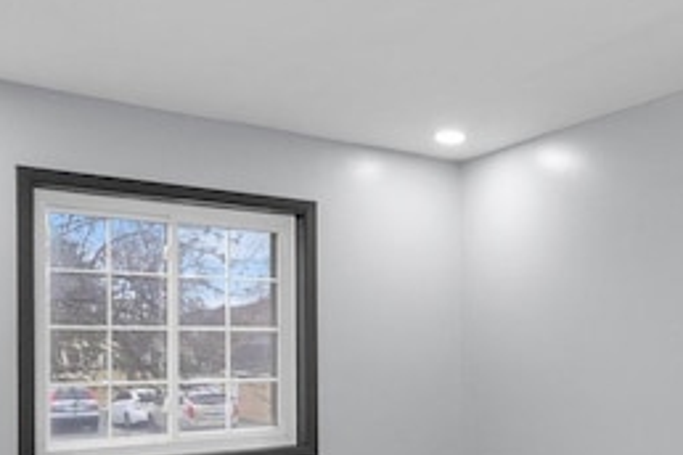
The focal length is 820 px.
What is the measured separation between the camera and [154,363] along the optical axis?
13.6 feet

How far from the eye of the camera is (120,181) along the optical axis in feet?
13.1

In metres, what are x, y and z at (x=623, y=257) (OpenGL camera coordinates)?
(1.29, -0.13, -3.61)

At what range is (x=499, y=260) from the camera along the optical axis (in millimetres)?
4468

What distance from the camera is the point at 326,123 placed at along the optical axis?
4.22m

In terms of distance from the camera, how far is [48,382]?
153 inches

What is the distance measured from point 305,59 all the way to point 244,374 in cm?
175

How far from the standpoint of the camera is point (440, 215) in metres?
4.78

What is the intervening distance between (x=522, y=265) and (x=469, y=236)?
533mm

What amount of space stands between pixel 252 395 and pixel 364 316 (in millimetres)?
709

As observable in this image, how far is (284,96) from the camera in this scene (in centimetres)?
384

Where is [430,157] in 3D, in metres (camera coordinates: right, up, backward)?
(0.53, 0.39, -4.81)

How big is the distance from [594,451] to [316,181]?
1989 mm

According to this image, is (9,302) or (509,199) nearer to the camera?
(9,302)

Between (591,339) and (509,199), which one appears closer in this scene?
(591,339)

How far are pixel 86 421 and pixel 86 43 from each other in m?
1.69

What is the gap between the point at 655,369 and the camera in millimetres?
3363

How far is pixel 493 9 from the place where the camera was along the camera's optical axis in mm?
2765

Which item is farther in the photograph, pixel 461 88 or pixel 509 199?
pixel 509 199

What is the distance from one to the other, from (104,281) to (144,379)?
19.0 inches

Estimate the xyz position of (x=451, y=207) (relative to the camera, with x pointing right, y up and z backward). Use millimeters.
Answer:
(652, 112, -4819)
